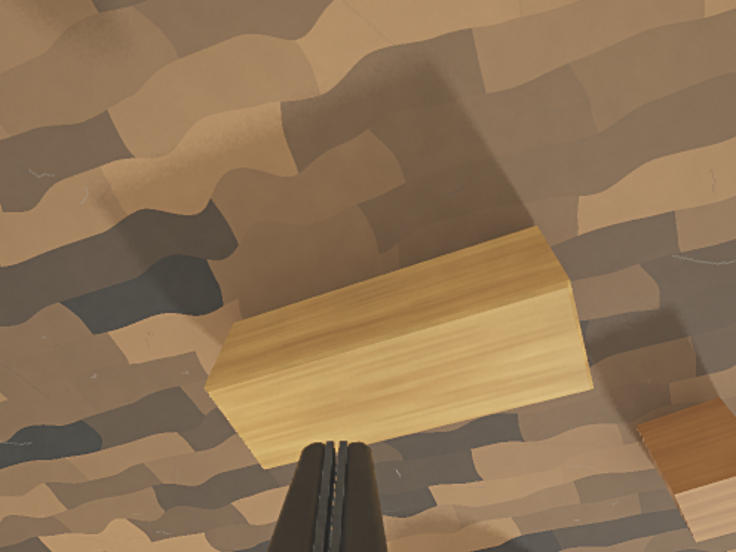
which nearer the block @ (405,350) or pixel (714,364): the block @ (405,350)
more distant: pixel (215,382) or pixel (607,352): pixel (607,352)
pixel (517,245) distance from viewpoint: 4.8 in
camera depth of the cube @ (714,471): 5.4 in
pixel (299,224) distance from viewpoint: 5.1 in
distance from camera to pixel (579,226): 5.0 in
